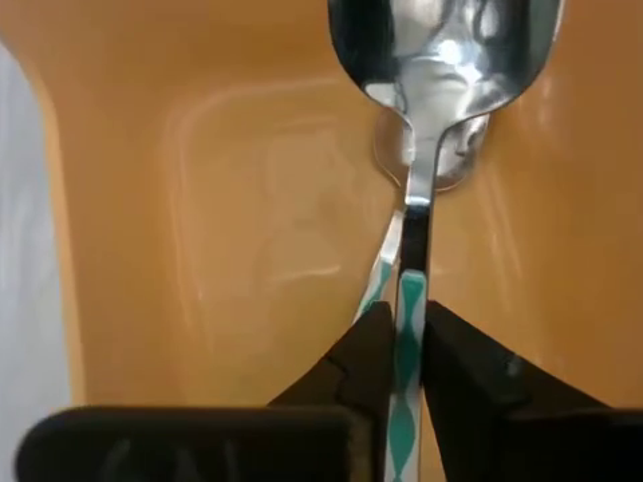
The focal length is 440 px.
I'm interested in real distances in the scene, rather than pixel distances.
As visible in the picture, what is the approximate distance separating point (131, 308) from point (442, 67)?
96 mm

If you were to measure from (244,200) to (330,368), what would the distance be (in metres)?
0.09

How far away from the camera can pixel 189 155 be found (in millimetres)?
153

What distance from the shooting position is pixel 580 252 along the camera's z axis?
123mm

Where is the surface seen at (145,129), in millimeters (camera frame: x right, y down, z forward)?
(-54, -35, 139)

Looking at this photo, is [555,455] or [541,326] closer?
[555,455]

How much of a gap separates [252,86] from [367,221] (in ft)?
0.20

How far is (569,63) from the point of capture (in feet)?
0.38

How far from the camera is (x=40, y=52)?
0.10m

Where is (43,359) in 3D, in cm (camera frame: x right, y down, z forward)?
(-9.0, 3.8, 14.7)

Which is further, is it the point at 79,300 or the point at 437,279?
the point at 437,279

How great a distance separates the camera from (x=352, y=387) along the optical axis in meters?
0.06

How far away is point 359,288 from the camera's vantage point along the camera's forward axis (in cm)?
14.5

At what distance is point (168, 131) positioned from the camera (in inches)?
5.89

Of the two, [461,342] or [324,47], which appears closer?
[461,342]

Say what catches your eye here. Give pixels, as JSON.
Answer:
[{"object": "silver spoon", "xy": [446, 39]}]

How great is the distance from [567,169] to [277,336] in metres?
0.10

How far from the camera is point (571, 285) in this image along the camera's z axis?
128 mm
